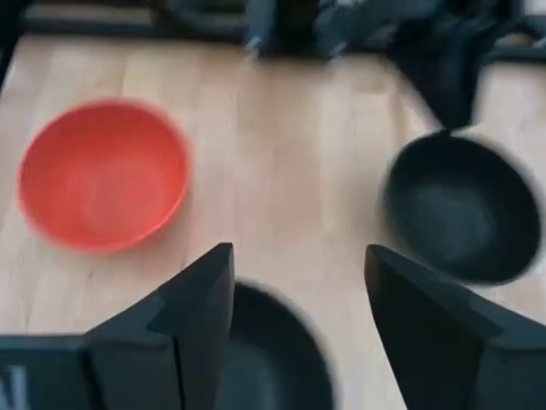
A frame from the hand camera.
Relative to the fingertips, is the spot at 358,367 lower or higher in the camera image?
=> lower
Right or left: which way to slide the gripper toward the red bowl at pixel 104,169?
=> left
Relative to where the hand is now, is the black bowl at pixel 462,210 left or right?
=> right
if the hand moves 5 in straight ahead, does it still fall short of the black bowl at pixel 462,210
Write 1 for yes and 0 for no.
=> 1
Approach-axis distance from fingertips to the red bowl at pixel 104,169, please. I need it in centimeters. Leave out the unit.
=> 26.9
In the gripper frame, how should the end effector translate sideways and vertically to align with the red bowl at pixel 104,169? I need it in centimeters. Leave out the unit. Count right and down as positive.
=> (-17.0, 4.4)
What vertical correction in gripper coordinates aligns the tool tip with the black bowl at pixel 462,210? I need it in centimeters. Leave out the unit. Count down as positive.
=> 8.8
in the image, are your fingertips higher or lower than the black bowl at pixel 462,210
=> lower
